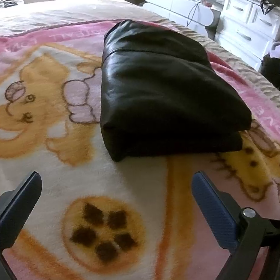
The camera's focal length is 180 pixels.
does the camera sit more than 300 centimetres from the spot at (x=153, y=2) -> No
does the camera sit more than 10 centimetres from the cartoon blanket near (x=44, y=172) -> Yes
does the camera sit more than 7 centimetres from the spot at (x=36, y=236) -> Yes
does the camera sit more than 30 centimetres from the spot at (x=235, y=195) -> No
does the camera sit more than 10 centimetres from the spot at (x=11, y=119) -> Yes
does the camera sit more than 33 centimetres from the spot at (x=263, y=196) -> No
